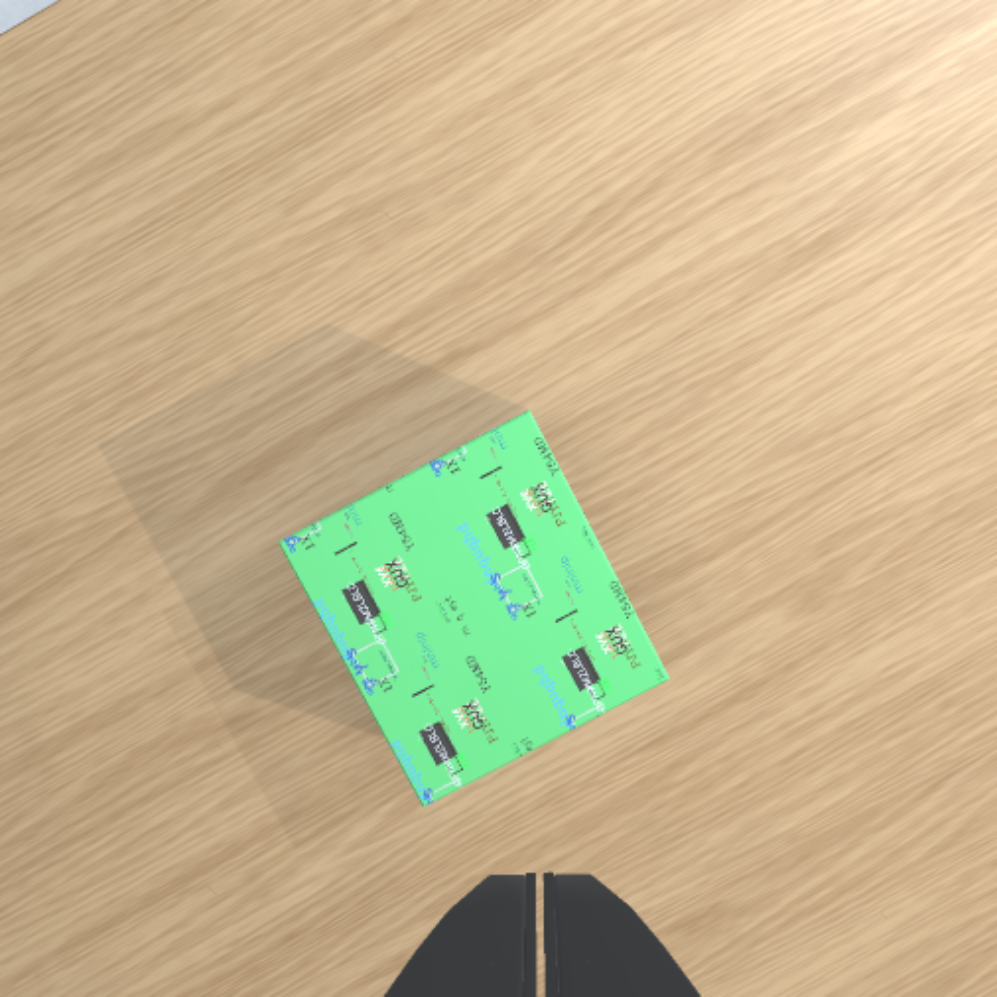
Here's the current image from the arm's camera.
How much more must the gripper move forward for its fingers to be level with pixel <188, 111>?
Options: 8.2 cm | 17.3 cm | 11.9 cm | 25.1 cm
25.1 cm
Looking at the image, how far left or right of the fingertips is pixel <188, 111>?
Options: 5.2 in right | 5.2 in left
5.2 in left
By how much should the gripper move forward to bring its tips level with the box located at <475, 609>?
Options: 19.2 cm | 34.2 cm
19.2 cm
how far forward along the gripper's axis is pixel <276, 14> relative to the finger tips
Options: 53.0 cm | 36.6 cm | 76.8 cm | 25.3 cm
25.3 cm
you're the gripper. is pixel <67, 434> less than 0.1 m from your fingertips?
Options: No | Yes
No
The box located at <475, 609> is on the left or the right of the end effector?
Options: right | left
left
